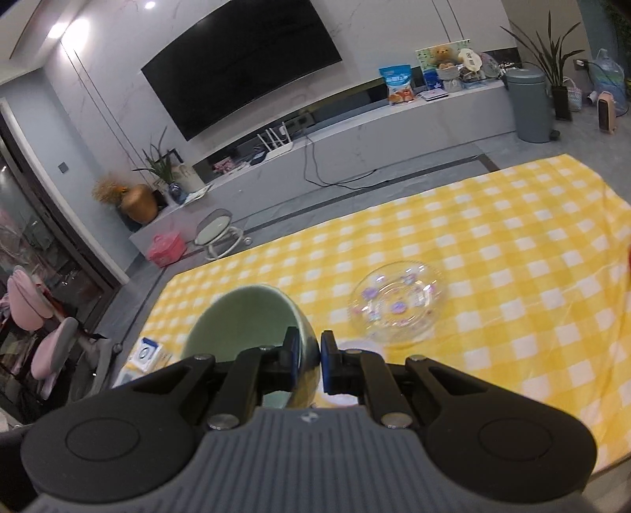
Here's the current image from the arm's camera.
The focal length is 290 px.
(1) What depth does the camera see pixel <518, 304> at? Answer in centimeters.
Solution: 31.7 cm.
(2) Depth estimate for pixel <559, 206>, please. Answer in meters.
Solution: 0.378 m.
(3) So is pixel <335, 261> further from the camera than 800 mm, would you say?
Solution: No.
